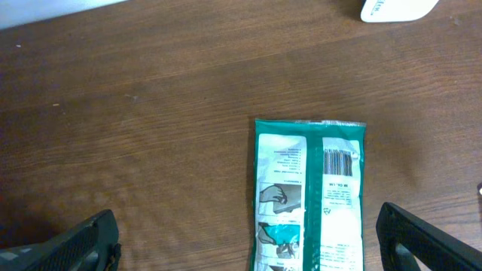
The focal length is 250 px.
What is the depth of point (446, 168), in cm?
30.6
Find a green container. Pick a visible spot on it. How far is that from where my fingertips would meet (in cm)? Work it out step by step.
Where the fingertips would meet: at (239, 222), depth: about 9.5 cm
Green container: at (310, 153), depth: about 30.7 cm
Forward = object depth - fingertip depth = 30.7 - 9.5 = 21.2 cm
Right of the fingertips: about 8.8 cm
Down from the fingertips: about -1.1 cm
Total distance = sqrt(forward^2 + right^2 + down^2) = sqrt(21.2^2 + 8.8^2 + (-1.1)^2) = 23.0 cm
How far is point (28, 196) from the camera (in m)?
0.348
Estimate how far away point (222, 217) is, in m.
0.320
